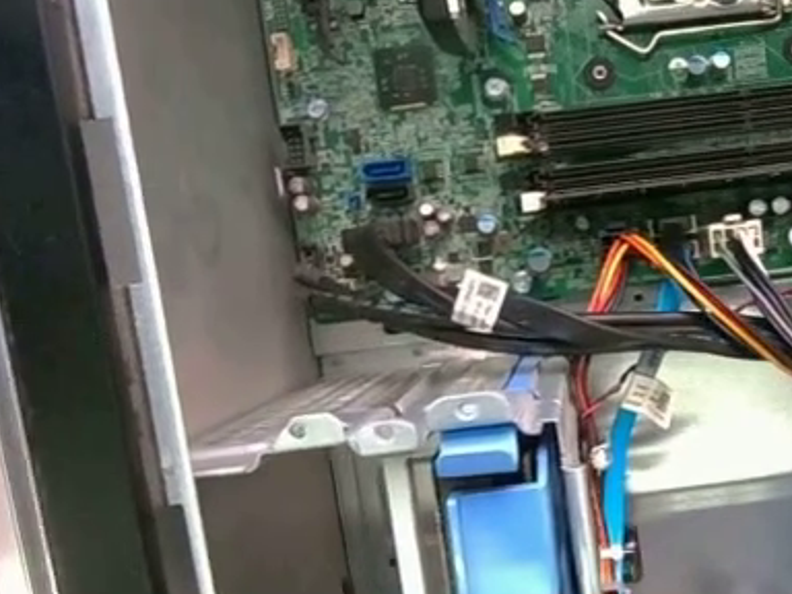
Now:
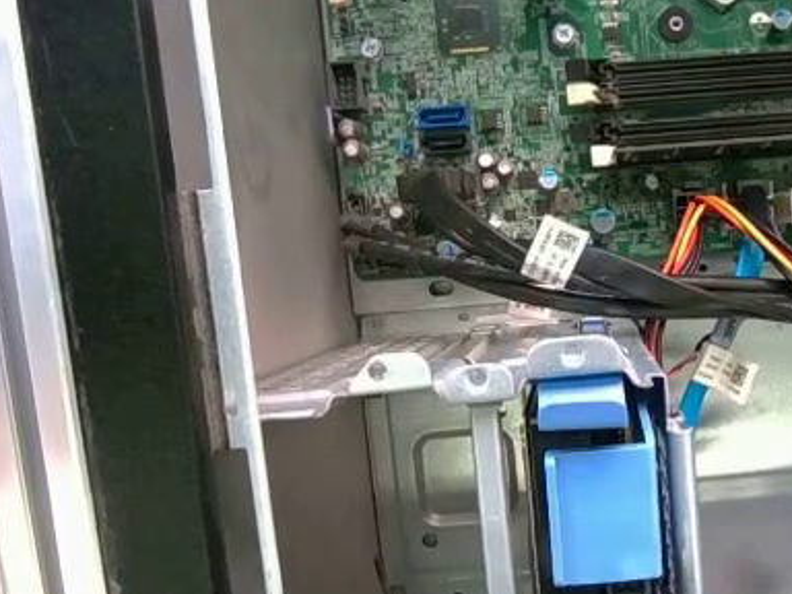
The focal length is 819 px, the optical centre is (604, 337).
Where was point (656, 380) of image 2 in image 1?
[549, 425]
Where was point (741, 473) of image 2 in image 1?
[689, 486]
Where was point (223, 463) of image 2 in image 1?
[163, 518]
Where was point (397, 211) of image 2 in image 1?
[347, 259]
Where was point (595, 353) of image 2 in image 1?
[486, 407]
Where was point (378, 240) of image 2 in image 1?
[324, 291]
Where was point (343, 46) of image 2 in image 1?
[292, 107]
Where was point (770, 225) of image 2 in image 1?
[684, 262]
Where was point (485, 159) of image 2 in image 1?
[426, 208]
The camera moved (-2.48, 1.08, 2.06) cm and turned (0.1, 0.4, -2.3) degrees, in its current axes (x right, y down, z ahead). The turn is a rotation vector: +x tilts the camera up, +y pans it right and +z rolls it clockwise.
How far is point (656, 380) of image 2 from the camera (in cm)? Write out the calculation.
Same point in image 1: (549, 425)
Lens distortion: small
Without the rotation = (549, 425) rotated by (-0.1, -0.4, 2.3) degrees = (540, 424)
Disparity in x = 540 - 656 = -116 px
Pixels from centre = 540 - 604 = -64 px
Depth = (focal length * move right - pixels from centre * move ahead) / disparity = (819 * (-2.48) - (-64) * 2.06) / (-116) = (-2031.12 - (-131.84)) / (-116) = -1899.28 / (-116) = 16.4 cm
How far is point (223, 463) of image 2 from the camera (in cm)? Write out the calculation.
Same point in image 1: (163, 518)
Lens distortion: small
Without the rotation = (163, 518) rotated by (-0.1, -0.4, 2.3) degrees = (148, 502)
Disparity in x = 148 - 223 = -75 px
Pixels from centre = 148 - 604 = -456 px
Depth = (focal length * move right - pixels from centre * move ahead) / disparity = (819 * (-2.48) - (-456) * 2.06) / (-75) = (-2031.12 - (-939.36)) / (-75) = -1091.76 / (-75) = 14.6 cm
